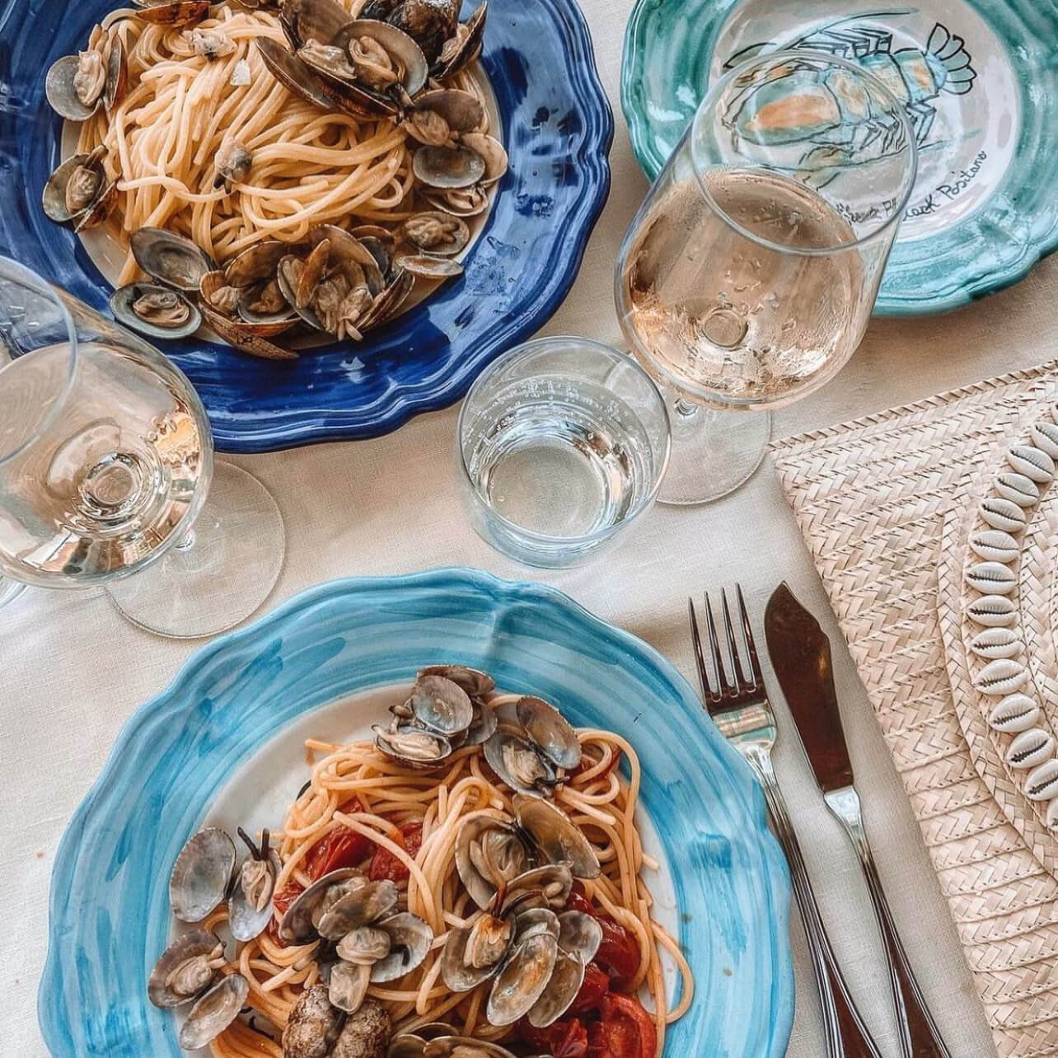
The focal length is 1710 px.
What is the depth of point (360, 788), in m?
0.606
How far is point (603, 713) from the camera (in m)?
0.613
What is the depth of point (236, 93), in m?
0.647
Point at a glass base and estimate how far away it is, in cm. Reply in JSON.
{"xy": [211, 564], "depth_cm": 65.0}
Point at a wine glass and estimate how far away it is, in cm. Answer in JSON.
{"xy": [762, 253], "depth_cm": 56.6}
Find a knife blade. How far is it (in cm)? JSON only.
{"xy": [808, 685], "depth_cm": 63.6}
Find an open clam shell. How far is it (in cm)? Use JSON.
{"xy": [201, 874], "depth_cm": 59.3}
